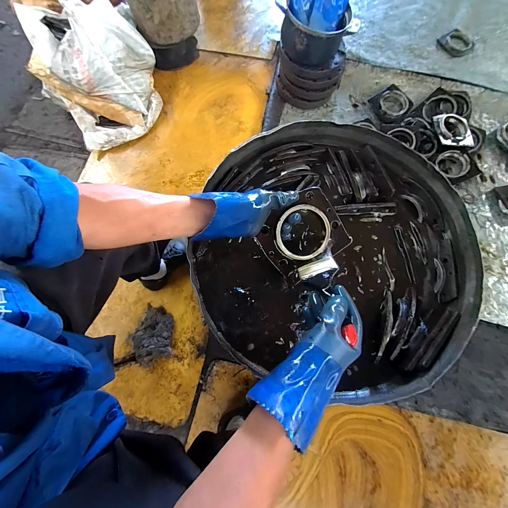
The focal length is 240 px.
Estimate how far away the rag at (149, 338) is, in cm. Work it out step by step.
Opposite edges: (149, 303), (149, 365)
Actual size ≈ 21.0 cm
Size in pixels = 365 - 303 = 62 px
Depth = focal length × actual size / size in pixels = 240 × 21.0 / 62 = 81.3 cm
